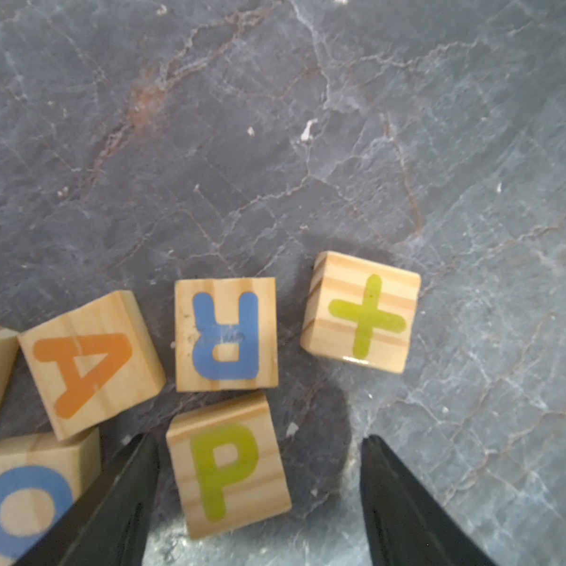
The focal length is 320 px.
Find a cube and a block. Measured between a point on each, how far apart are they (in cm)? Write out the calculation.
Cube: at (227, 356), depth ≈ 9.1 cm
Block: at (220, 439), depth ≈ 8.9 cm
Difference in the image plane ≈ 2.1 cm
Depth difference = 9.1 − 8.9 = 0.2 cm
Total distance = √(difference in the image plane² + depth difference²) = √(2.1² + 0.2²) = 2.1 cm
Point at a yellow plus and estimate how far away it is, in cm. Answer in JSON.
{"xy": [362, 313], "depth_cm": 9.4}
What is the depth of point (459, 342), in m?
0.112
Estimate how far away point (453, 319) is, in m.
0.112
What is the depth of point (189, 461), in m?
0.088
